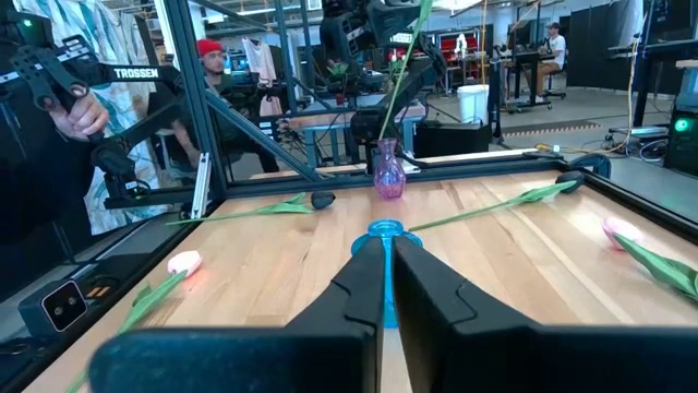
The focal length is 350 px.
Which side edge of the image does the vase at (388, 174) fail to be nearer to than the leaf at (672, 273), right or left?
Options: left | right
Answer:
right
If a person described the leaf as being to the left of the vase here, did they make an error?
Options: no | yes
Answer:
yes
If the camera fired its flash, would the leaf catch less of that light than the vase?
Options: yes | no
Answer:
no
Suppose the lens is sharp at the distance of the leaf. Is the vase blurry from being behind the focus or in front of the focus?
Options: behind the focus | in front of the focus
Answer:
behind the focus
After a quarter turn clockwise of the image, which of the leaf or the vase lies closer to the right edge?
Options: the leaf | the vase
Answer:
the vase
